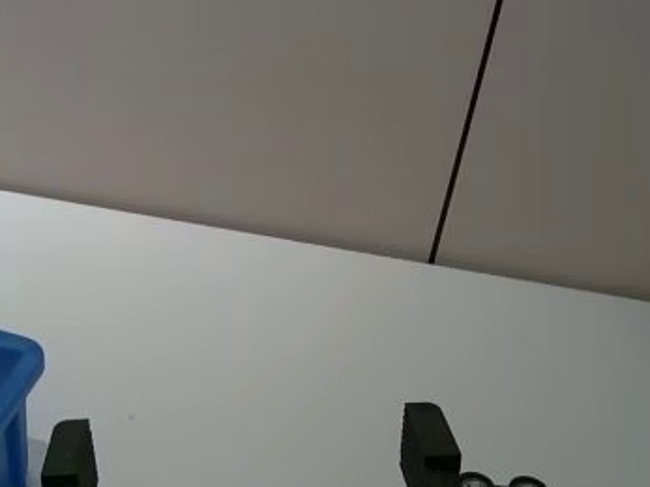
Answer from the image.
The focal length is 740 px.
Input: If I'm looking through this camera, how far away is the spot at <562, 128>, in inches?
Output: Looks like 20.1 inches.
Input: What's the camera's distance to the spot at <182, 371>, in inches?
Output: Looks like 16.6 inches.
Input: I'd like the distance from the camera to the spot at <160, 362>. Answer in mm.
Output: Maybe 425 millimetres.
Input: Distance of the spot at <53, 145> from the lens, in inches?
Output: Approximately 21.7 inches.
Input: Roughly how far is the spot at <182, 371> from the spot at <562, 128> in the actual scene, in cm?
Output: roughly 29.5 centimetres
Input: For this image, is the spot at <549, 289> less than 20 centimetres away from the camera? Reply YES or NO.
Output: NO.
